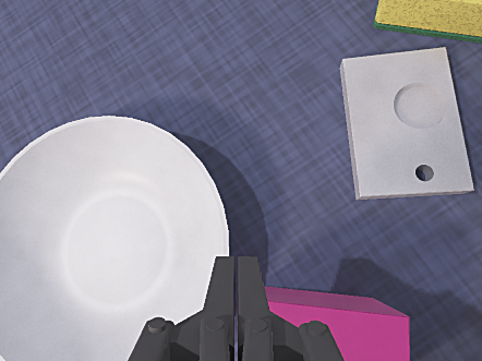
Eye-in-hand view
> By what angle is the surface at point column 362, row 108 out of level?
0 deg.
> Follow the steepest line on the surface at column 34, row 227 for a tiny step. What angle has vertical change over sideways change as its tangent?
36 deg.
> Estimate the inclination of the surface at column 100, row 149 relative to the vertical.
46 deg.
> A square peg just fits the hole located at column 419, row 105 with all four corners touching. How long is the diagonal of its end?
3 centimetres.
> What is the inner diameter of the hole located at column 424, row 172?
1 centimetre.
